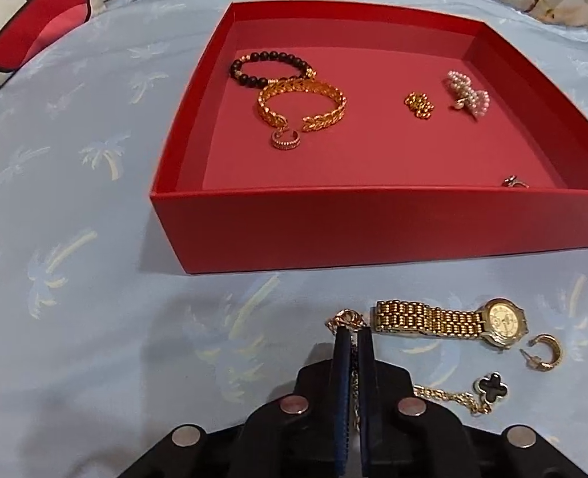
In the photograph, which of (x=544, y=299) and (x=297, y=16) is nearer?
(x=544, y=299)

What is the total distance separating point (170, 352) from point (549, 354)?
164 millimetres

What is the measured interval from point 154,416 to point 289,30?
0.303m

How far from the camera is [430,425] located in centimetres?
6.5

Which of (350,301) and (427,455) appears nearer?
(427,455)

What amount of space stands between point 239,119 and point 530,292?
19.9cm

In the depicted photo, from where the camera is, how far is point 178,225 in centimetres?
12.4

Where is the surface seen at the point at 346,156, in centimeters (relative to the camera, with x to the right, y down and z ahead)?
(2.9, -4.7, 19.7)

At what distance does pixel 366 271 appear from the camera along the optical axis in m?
0.151

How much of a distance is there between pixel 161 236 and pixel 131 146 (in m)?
0.085

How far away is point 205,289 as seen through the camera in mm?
146

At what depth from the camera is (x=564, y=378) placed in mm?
114

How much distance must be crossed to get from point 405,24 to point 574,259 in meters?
0.249

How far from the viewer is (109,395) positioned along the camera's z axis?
11.7cm

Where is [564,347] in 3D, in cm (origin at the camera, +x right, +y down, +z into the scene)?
(12.4, 5.2, 12.3)

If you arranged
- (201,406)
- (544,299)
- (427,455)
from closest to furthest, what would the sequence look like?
(427,455) → (201,406) → (544,299)

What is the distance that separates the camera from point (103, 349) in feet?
0.421

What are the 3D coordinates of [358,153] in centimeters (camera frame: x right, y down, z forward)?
(3.7, -5.0, 20.0)

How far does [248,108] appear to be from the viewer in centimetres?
22.6

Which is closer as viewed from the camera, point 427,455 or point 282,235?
point 427,455

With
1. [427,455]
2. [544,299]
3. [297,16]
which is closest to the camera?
[427,455]

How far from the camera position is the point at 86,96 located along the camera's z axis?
25.7 centimetres

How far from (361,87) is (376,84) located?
1.5 cm
